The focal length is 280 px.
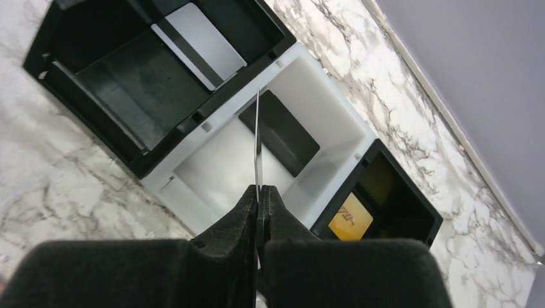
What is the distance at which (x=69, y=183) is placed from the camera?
22.9 cm

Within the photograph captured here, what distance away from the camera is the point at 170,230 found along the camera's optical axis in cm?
25.5

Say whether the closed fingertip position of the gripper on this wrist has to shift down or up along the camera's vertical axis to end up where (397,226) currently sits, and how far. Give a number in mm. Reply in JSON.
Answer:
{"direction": "down", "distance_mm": 65}

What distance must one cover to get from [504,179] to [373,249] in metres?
0.60

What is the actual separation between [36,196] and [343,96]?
0.906 ft

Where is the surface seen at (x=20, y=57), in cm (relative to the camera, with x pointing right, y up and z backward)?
(-21.2, 8.3, -23.1)

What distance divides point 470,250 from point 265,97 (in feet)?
1.30

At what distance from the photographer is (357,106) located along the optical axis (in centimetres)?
38.2

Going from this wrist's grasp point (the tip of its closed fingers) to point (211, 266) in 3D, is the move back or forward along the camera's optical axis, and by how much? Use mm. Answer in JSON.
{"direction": "back", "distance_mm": 106}

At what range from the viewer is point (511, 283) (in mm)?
456

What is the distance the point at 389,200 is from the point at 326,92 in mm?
154

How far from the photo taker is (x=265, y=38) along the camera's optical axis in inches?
10.87

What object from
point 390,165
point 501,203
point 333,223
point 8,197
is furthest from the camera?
point 501,203

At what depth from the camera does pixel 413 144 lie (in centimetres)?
41.6

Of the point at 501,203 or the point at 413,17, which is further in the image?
the point at 501,203

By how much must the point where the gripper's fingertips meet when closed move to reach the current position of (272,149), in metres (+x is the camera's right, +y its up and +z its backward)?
(0.005, 0.025, -0.160)

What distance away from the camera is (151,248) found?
0.03 metres

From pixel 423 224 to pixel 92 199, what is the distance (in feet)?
1.06

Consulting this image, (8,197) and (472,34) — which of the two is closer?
(8,197)

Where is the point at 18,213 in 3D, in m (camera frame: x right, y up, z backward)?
(-0.197, -0.044, -0.213)

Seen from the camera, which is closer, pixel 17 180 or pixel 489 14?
pixel 17 180

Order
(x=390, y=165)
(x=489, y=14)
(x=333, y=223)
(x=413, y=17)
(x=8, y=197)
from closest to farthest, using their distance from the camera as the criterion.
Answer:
(x=8, y=197) → (x=390, y=165) → (x=333, y=223) → (x=489, y=14) → (x=413, y=17)

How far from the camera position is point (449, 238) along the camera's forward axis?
16.25 inches

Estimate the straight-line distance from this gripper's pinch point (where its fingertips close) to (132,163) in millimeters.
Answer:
129

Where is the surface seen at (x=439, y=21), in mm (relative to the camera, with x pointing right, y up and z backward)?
(245, 200, -409)

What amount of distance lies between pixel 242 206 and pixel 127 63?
226 mm

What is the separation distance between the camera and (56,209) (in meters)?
0.22
